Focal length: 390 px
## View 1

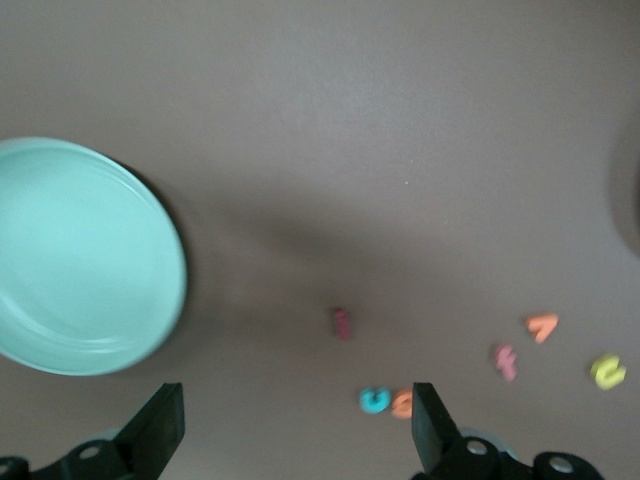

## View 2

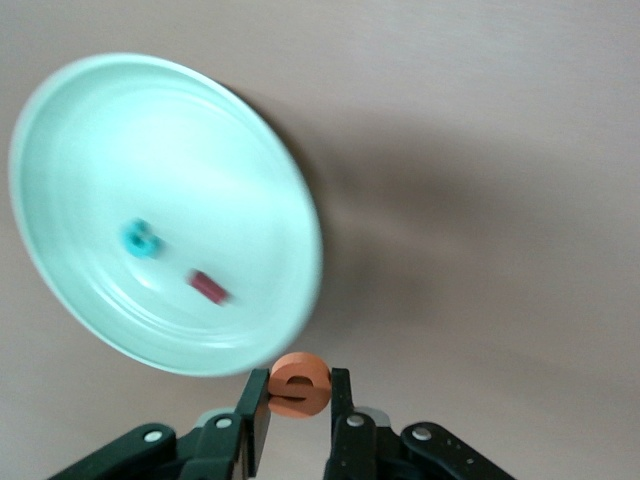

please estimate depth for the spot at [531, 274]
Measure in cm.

21.3

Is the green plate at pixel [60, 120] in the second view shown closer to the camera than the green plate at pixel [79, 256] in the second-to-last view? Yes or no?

yes

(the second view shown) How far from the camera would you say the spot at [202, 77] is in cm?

18.8

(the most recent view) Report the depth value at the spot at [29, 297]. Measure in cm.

31.1

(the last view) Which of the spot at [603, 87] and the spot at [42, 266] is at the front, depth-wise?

spot at [603, 87]

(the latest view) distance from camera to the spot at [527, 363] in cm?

23.3

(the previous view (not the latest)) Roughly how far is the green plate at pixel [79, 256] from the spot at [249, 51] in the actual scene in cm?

22.7

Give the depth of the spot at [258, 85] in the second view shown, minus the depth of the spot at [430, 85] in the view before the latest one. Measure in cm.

-9.8

